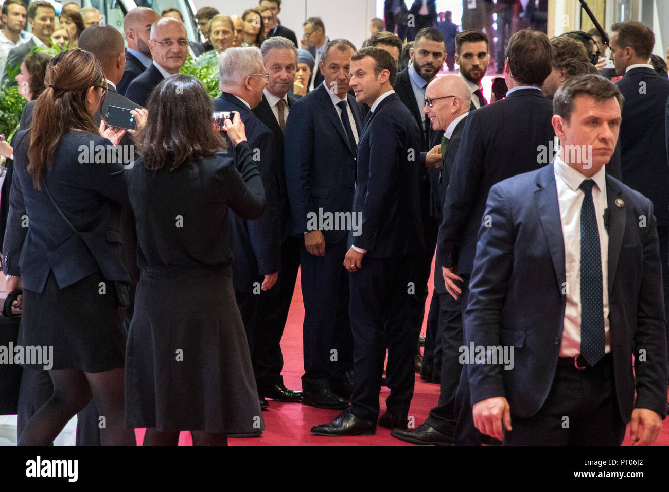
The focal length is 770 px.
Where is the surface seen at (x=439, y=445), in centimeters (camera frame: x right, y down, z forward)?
(46, 88, 342)

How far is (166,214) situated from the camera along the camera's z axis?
2.39 m

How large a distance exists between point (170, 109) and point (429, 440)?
1888 millimetres

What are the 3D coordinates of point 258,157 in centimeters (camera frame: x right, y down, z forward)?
(-38, -44, 382)

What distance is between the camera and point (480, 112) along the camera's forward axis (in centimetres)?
296

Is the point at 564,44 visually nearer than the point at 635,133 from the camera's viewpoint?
Yes

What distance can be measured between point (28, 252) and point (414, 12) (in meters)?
8.93

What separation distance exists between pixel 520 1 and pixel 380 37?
6.57 meters

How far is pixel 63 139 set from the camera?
2582 mm

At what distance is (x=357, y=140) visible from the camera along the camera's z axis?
4141 mm

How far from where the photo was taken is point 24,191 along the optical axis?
104 inches

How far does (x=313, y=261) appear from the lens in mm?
4062

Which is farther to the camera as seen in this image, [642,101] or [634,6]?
[634,6]

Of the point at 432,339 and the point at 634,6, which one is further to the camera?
the point at 634,6

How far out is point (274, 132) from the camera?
406cm

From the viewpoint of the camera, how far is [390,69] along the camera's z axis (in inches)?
142

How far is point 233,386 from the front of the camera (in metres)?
2.46

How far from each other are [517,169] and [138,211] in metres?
1.43

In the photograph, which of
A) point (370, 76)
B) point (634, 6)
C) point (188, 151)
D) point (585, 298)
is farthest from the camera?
point (634, 6)

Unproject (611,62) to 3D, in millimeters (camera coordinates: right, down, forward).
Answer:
(2480, -1642, 6918)

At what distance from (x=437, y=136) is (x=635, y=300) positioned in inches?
93.9

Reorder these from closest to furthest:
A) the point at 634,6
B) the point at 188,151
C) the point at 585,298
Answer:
the point at 585,298, the point at 188,151, the point at 634,6

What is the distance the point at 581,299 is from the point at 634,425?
1.15ft
